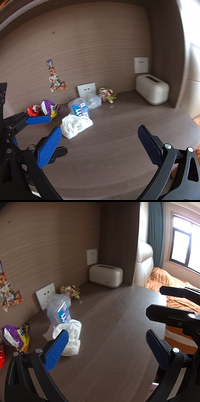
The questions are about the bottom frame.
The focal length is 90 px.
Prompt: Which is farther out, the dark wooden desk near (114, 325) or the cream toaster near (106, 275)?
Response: My answer is the cream toaster.

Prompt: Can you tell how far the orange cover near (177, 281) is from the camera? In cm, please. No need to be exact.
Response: Its depth is about 144 centimeters.

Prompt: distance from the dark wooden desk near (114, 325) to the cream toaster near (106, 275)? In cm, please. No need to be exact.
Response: Approximately 26 centimeters.

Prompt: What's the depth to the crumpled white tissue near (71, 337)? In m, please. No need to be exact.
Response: Depth: 0.21 meters.

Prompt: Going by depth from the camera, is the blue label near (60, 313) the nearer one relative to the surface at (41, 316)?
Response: yes

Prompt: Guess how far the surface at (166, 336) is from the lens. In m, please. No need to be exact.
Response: Close to 0.69 meters.

